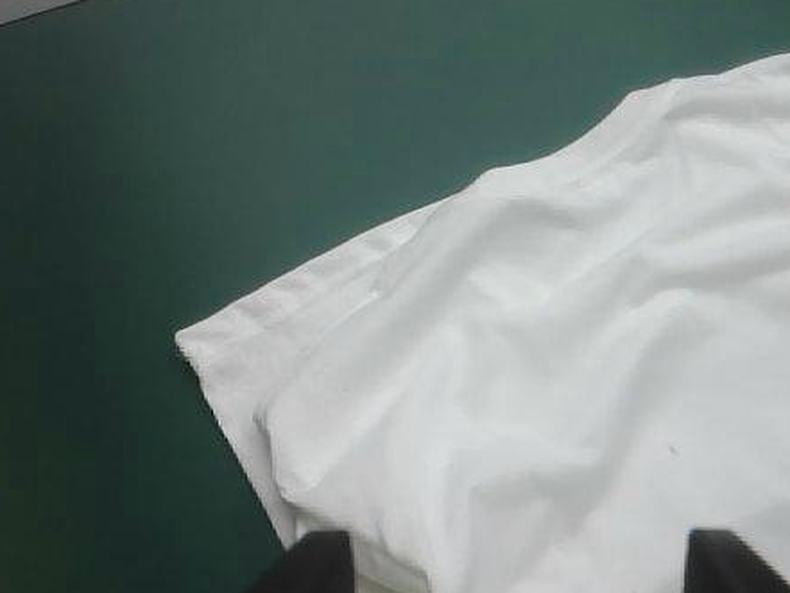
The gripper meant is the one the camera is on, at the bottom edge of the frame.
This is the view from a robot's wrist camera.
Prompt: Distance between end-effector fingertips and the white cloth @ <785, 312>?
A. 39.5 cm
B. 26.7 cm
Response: A

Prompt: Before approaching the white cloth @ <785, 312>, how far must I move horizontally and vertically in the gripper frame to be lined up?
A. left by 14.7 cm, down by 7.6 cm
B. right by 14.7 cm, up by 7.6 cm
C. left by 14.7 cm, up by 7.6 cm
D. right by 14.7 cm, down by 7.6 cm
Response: D

